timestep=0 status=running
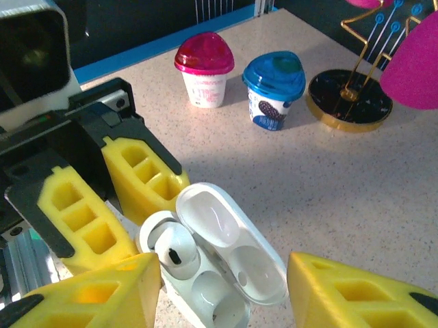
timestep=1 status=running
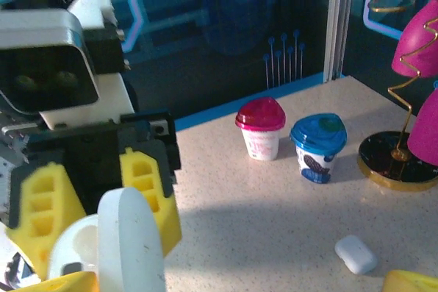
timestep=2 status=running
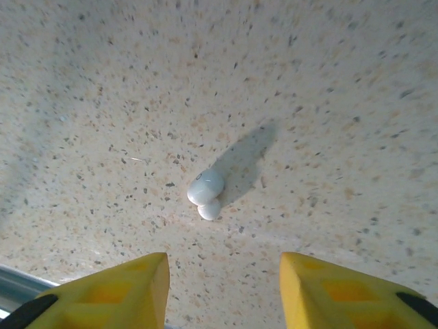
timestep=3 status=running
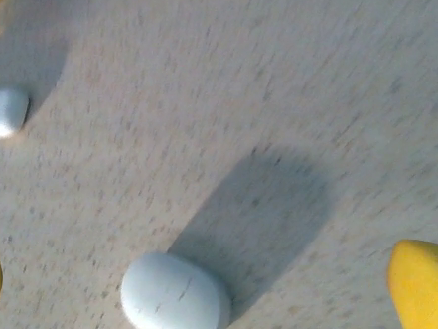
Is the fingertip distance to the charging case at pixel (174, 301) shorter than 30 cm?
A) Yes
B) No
A
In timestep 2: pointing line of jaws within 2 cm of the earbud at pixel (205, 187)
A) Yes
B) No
A
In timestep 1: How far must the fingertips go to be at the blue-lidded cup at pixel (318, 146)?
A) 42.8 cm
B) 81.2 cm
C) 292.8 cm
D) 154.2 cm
A
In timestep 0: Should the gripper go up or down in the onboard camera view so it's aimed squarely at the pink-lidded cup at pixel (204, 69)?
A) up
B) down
A
